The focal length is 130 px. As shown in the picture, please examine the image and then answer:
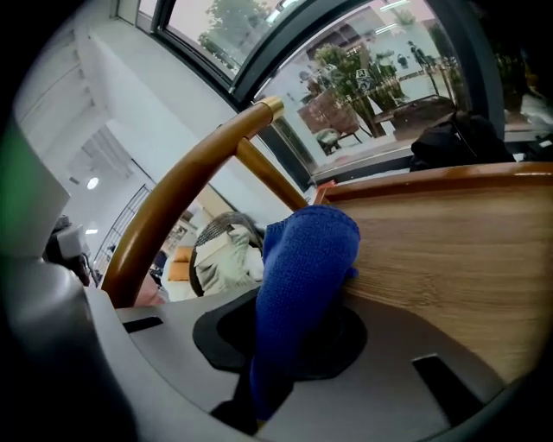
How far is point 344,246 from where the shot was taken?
0.057 metres

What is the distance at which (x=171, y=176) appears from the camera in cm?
7.0

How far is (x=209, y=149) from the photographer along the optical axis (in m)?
0.084

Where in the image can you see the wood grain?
(458, 242)

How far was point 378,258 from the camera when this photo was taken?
0.081 metres

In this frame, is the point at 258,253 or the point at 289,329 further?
the point at 258,253

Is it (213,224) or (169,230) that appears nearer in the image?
(169,230)

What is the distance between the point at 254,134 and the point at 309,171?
2.414ft

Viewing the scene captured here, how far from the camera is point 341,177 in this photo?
0.609m

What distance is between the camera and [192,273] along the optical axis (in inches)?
26.37

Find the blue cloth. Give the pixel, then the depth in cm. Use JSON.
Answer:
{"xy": [302, 277], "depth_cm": 5.7}

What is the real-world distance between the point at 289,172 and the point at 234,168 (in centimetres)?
30.3

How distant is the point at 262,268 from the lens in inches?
20.46

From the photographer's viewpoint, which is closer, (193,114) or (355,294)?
(355,294)

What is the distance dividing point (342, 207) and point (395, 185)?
5.7 cm

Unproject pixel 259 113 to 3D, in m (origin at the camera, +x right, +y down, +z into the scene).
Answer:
(-0.023, -0.109, 0.110)

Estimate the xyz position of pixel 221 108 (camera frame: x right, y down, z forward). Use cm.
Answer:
(-27.5, -51.3, 45.6)

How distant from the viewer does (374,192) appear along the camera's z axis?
0.351ft

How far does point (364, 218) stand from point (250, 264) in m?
0.504
